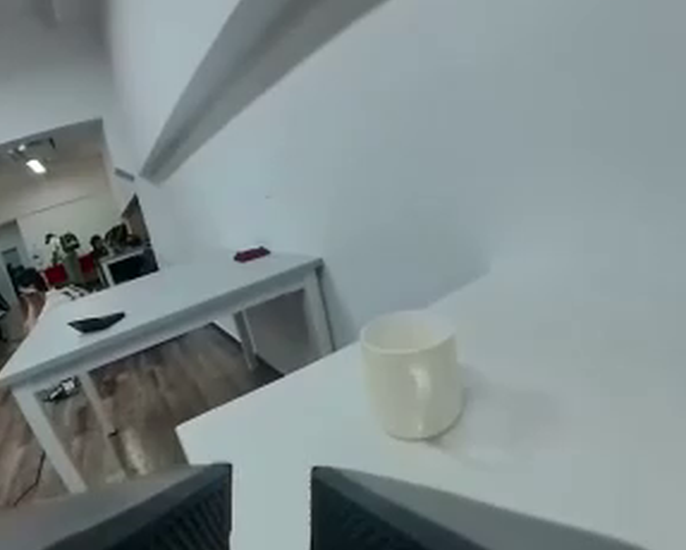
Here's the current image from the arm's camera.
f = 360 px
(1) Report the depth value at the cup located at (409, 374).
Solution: ~0.279 metres
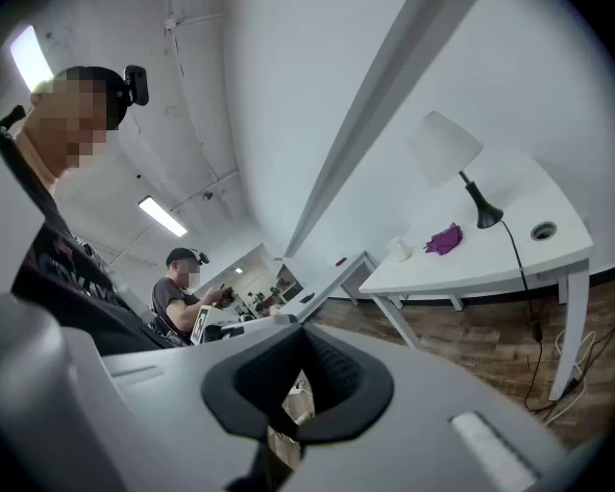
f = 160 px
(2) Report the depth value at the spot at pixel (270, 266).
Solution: ~4.625 metres
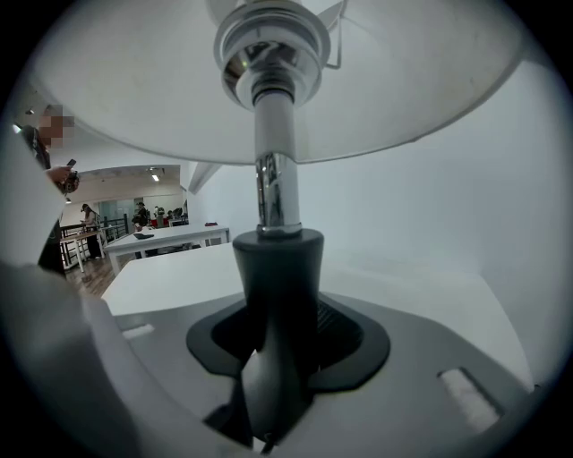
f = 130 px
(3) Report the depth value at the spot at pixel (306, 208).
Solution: ~0.445 metres
